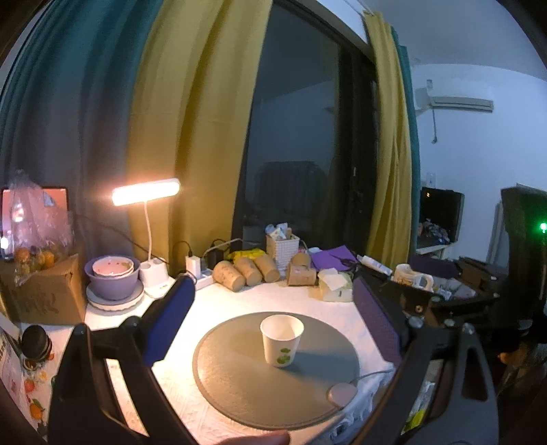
- nearer the camera, the point at 422,203 or the point at 263,144: point at 263,144
- closer: the point at 283,372 or the point at 441,190: point at 283,372
- far object the point at 117,117 vs the point at 239,121: point at 239,121
- 3D distance between the point at 422,203 and the point at 263,144 (meters): 1.708
- distance between the point at 247,360 and the point at 239,121 (meters): 0.628
